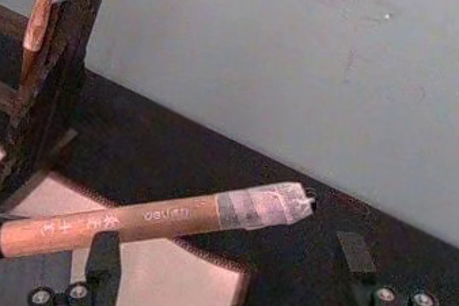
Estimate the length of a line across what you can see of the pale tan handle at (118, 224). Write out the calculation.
Real size ≈ 11.4 cm
Endpoints: (1, 240), (312, 200)
Size in the image = √((312 − 1)² + (240 − 200)²) = 314 px
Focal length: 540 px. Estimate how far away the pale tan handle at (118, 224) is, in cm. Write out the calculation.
Distance from the camera = focal length × real size ÷ size in the image = 540 × 11.4 ÷ 314 = 19.6 cm
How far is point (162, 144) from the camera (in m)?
0.427
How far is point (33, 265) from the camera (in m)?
0.229
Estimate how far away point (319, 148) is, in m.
0.463
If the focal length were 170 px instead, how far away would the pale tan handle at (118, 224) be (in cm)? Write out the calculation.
Distance from the camera = focal length × real size ÷ size in the image = 170 × 11.4 ÷ 314 = 6.2 cm
